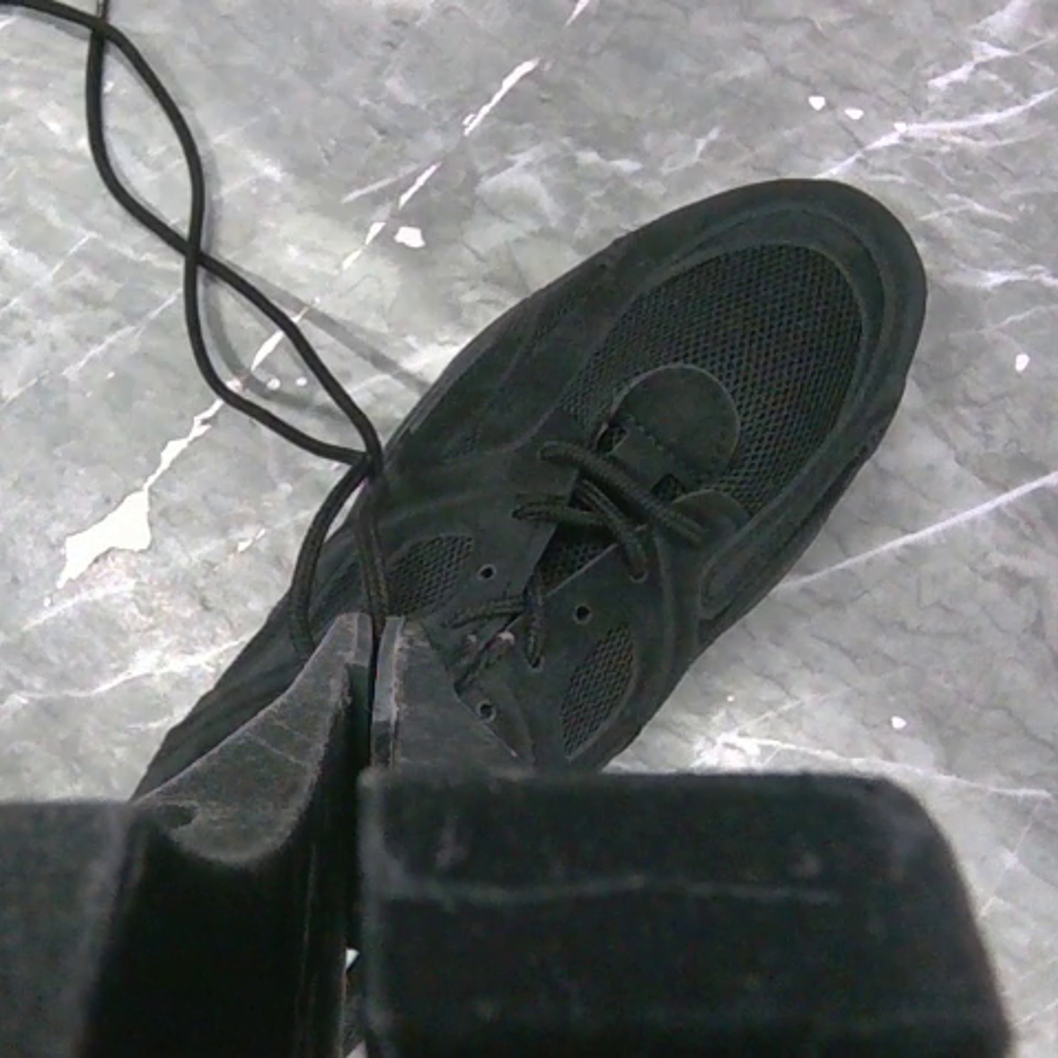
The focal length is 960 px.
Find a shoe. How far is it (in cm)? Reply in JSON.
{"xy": [629, 450], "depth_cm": 21.4}
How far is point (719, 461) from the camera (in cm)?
21.3
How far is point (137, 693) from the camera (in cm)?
30.4
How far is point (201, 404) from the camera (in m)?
0.296
